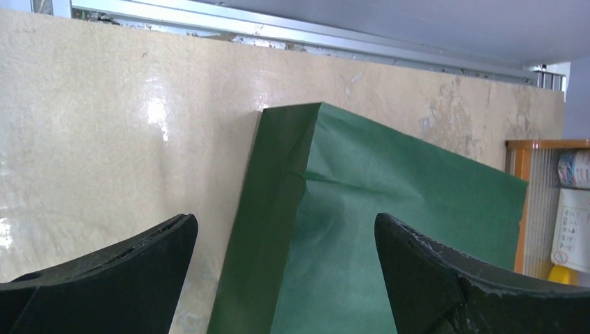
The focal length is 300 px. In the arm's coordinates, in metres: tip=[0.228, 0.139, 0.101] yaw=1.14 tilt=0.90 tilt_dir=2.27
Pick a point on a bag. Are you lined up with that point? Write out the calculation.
Bag: at (339, 170)
Going straight down, the gripper lands at: (231, 195)
Offset right in the picture: about 0.036 m
Offset up in the picture: about 0.023 m
Picture right, in the arm's axes = (cos(yaw), sin(yaw)) = (cos(1.14), sin(1.14)) = (0.418, 0.909)
Picture up, in the arm's axes = (-sin(yaw), cos(yaw)) = (-0.909, 0.418)
Move = offset right * picture right + offset up * picture up = 0.036 * (0.418, 0.909) + 0.023 * (-0.909, 0.418) = (-0.006, 0.042) m
Target = tip + move = (0.228, 0.139) + (-0.006, 0.042) = (0.222, 0.181) m
Length of the move = sqrt((-0.006)^2 + 0.042^2) = 0.042 m
Lined up (within 0.02 m)? 0.042 >= 0.02, so no
